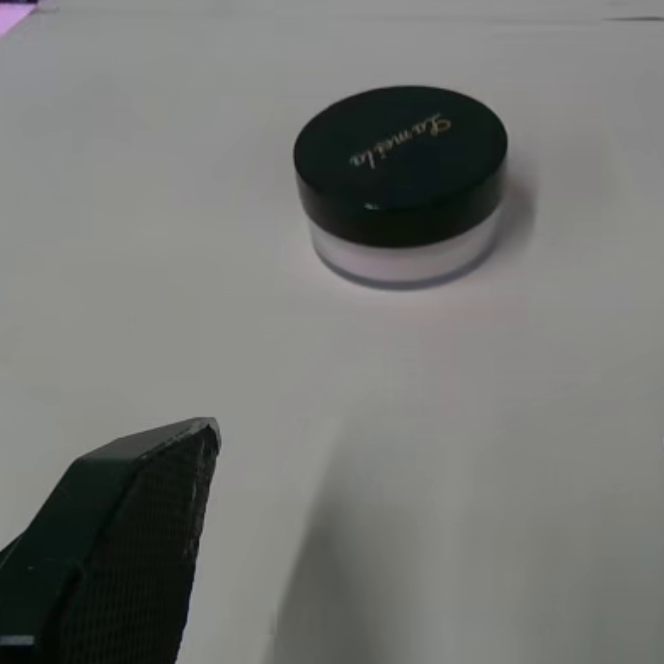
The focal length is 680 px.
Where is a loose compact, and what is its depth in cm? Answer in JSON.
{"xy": [402, 183], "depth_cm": 16.0}
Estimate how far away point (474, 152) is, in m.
0.16
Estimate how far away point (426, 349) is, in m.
0.16
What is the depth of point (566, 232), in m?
0.18
